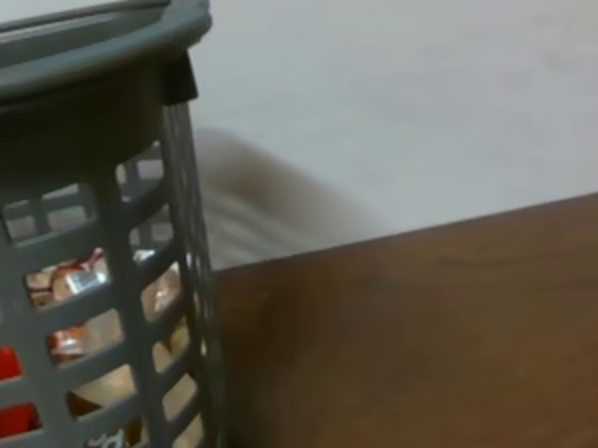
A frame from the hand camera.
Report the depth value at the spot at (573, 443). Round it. 15 inches
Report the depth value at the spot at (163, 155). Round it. 8 inches
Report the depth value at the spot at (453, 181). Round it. 26 inches
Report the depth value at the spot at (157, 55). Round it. 7 inches
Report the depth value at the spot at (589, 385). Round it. 17 inches
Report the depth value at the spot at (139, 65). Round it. 7 inches
